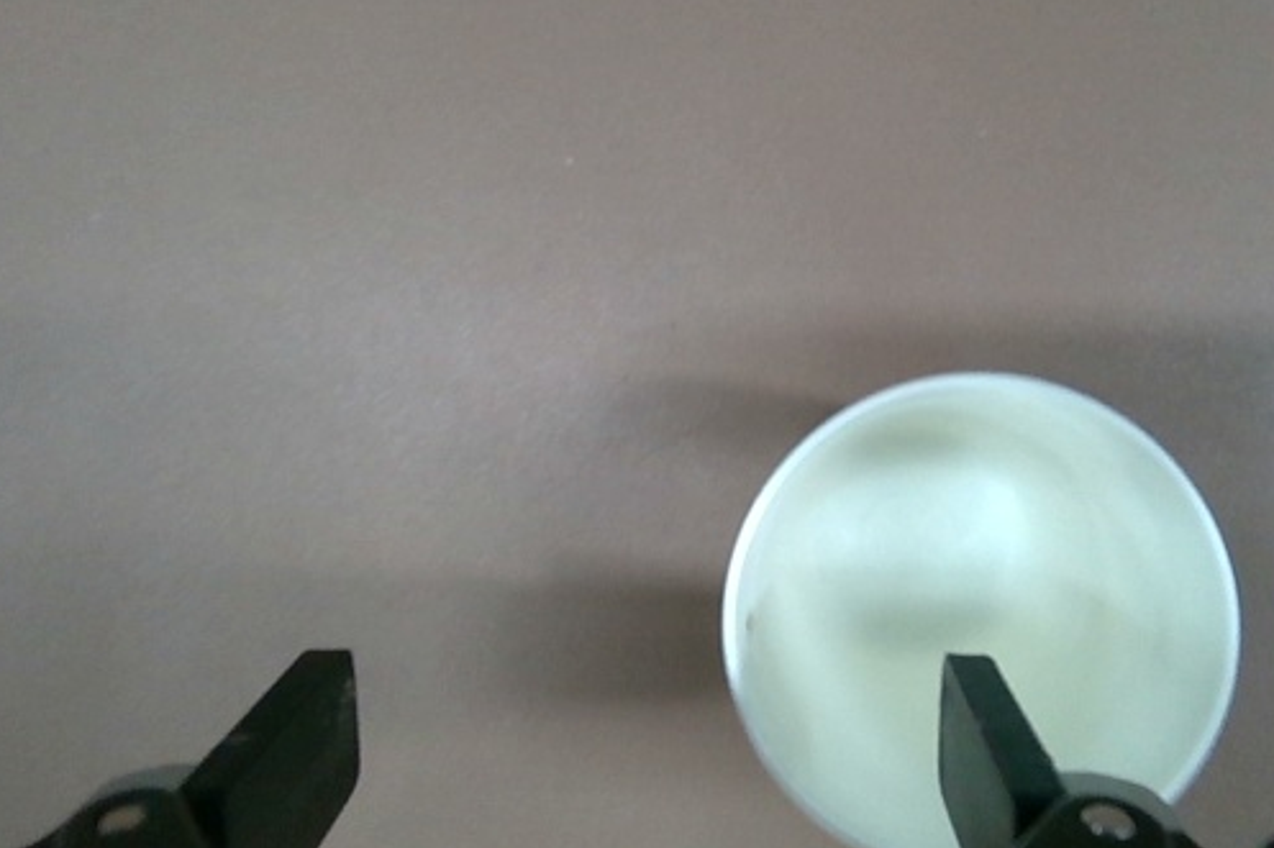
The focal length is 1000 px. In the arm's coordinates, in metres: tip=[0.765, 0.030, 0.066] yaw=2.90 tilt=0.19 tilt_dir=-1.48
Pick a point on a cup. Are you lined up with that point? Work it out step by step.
Cup: at (995, 516)
Where the gripper would land: (687, 622)
Gap right in the picture ≈ 0.071 m
Gap up in the picture ≈ 0.025 m
Picture right, in the arm's axes = (cos(yaw), sin(yaw)) = (cos(2.90), sin(2.90)) = (-0.971, 0.239)
Picture up, in the arm's axes = (-sin(yaw), cos(yaw)) = (-0.239, -0.971)
Move = gap right × picture right + gap up × picture up = 0.071 × (-0.971, 0.239) + 0.025 × (-0.239, -0.971) = (-0.075, -0.007) m
New position = tip + move = (0.765, 0.030) + (-0.075, -0.007) = (0.690, 0.023) m
Length of the move = √((-0.075)² + (-0.007)²) = 0.075 m
Lined up (within 0.02 m)? 0.075 ≥ 0.02, so no
